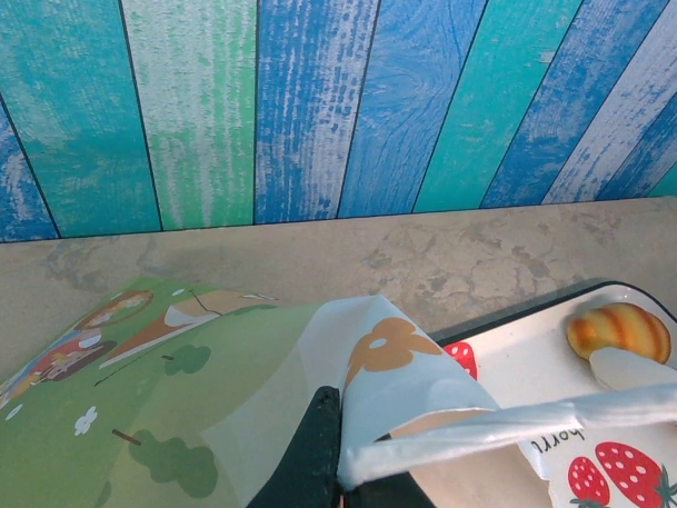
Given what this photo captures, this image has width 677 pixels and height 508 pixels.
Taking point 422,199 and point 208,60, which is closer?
point 208,60

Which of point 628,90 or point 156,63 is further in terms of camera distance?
point 628,90

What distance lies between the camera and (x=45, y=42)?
0.999 feet

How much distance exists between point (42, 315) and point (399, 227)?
1.143 feet

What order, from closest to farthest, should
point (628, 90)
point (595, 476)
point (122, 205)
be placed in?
point (595, 476) < point (122, 205) < point (628, 90)

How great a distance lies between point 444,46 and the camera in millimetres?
383

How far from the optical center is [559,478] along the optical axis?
326mm

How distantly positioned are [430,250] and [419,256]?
1.7 cm

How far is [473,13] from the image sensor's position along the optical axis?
0.37 meters

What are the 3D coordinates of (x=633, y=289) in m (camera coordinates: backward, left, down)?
(-0.454, -0.311, 0.038)

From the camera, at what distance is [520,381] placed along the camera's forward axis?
14.79 inches

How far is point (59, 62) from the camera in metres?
0.32

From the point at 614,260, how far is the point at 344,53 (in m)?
0.39

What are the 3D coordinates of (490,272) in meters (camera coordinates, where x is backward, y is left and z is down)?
(-0.462, -0.162, 0.020)

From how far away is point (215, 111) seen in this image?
37.5 centimetres

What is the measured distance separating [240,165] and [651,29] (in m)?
0.42

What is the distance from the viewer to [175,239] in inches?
16.72
